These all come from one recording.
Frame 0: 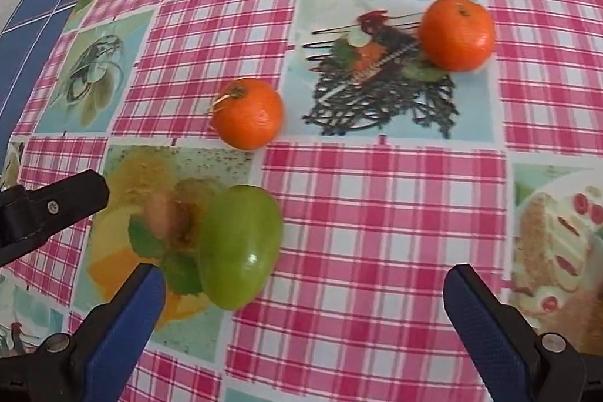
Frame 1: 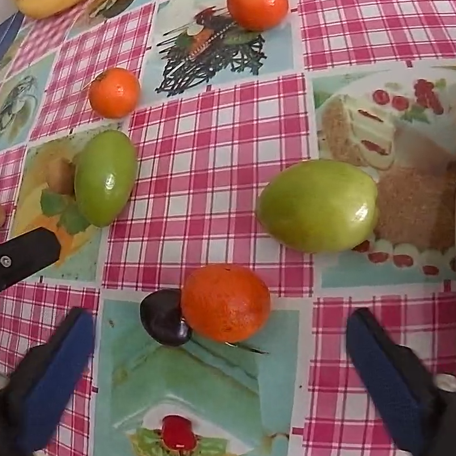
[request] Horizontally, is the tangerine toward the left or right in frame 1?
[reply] left
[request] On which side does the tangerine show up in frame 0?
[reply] right
